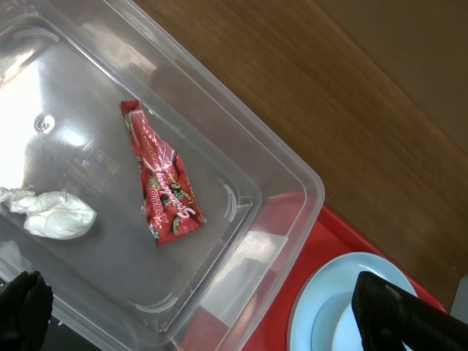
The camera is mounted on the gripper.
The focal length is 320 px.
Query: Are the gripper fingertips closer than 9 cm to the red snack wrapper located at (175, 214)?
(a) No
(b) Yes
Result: a
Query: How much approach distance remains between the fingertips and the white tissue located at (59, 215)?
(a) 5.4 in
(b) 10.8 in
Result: a
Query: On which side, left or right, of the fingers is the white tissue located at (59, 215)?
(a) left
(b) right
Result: a
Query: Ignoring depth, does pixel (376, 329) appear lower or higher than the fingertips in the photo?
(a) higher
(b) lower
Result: b
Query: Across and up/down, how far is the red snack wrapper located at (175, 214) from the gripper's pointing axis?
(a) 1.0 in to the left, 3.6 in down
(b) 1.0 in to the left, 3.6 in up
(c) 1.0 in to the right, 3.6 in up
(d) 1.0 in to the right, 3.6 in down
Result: a
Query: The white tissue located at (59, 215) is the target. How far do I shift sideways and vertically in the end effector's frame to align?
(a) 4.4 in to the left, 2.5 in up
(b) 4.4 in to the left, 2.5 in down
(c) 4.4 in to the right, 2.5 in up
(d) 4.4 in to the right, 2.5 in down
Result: b
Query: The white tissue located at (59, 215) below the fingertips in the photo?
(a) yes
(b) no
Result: b
